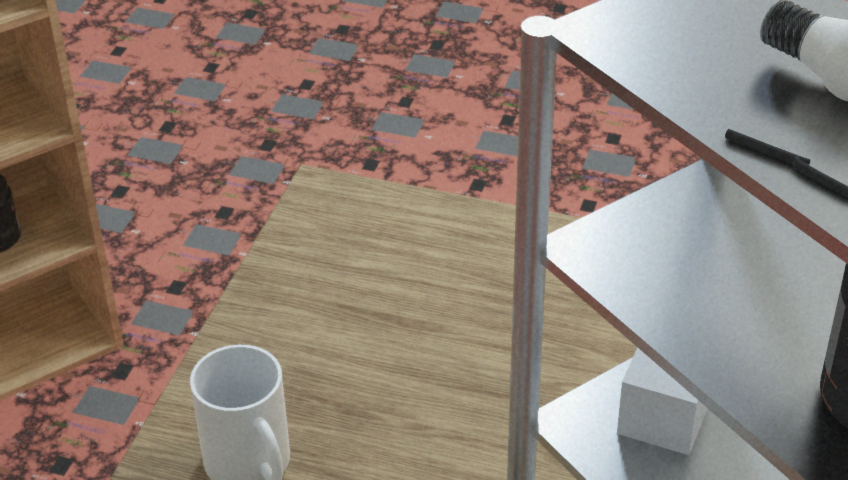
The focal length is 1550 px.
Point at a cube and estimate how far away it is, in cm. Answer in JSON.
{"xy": [657, 407], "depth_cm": 101.1}
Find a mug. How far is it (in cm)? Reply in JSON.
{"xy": [246, 429], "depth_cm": 137.4}
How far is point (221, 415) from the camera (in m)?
1.36
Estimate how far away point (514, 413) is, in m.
1.04
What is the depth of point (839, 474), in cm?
80.9
